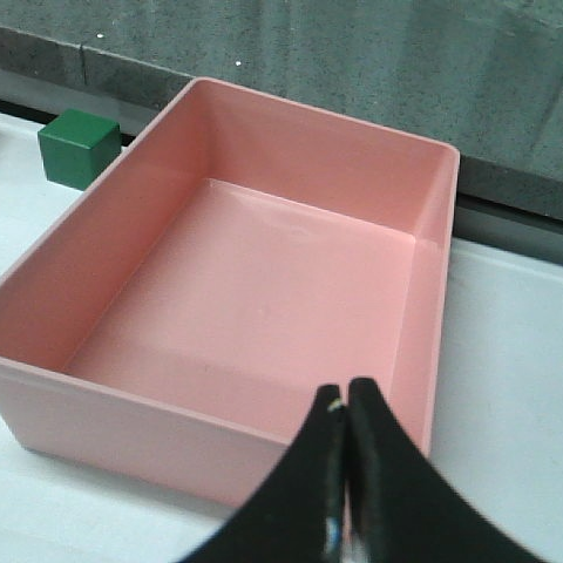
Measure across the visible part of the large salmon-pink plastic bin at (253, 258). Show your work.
Physical size ≈ 23.7 cm
Opposite edges: (39, 241), (437, 352)
Size in pixels = √((437 - 39)² + (352 - 241)²) = 413 px
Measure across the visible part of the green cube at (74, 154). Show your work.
Physical size ≈ 6.6 cm
Opposite edges: (66, 184), (87, 113)
Size in pixels = √((87 - 66)² + (184 - 113)²) = 74 px
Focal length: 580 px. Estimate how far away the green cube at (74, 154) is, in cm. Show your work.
Distance = focal length × physical size / size in pixels = 580 × 6.6 / 74 = 51.7 cm
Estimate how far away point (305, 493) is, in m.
0.075
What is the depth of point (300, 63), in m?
0.578
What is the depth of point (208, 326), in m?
0.432
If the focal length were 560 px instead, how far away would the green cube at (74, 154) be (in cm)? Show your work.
Distance = focal length × physical size / size in pixels = 560 × 6.6 / 74 = 49.9 cm
